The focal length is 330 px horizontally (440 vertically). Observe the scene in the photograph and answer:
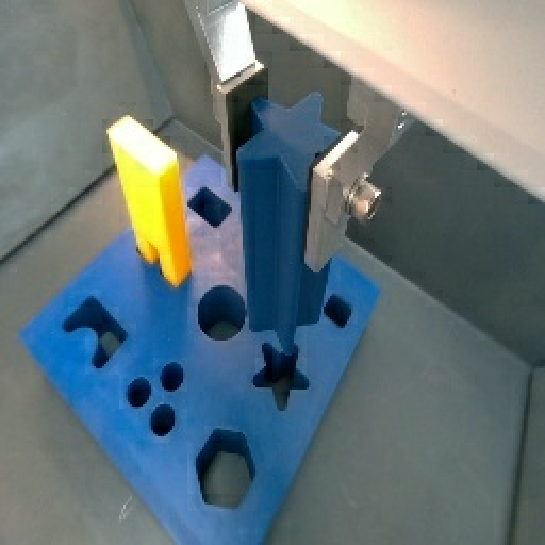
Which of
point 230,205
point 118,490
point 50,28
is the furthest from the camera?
point 50,28

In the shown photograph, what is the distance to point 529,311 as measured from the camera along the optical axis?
329mm

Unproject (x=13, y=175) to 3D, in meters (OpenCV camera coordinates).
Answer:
(-0.283, -0.081, 0.368)

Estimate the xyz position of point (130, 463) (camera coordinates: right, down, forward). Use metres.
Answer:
(-0.097, 0.102, 0.235)

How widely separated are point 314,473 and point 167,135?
387mm

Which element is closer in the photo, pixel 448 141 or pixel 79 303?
pixel 79 303

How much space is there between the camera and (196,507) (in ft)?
0.741

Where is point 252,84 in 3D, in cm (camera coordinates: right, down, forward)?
(-0.6, -5.8, 13.5)

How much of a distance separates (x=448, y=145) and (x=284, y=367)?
0.720 feet

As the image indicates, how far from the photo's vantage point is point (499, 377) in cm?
34.2

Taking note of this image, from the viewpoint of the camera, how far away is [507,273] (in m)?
0.326

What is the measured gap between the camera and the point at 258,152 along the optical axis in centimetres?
12.4

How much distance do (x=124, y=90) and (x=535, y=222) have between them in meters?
0.488

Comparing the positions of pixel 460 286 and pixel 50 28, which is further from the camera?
pixel 50 28

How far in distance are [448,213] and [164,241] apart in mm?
276

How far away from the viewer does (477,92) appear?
0.061 meters

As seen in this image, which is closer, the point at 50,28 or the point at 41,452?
the point at 41,452

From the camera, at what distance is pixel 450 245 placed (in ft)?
1.141

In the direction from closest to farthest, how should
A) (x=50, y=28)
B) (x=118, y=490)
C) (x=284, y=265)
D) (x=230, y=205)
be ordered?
(x=284, y=265) → (x=118, y=490) → (x=230, y=205) → (x=50, y=28)

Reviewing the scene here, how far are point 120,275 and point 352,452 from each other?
24.4 centimetres

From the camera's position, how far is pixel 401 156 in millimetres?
340

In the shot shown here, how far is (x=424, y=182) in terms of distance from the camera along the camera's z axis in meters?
0.336

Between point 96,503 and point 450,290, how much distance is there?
0.377 m
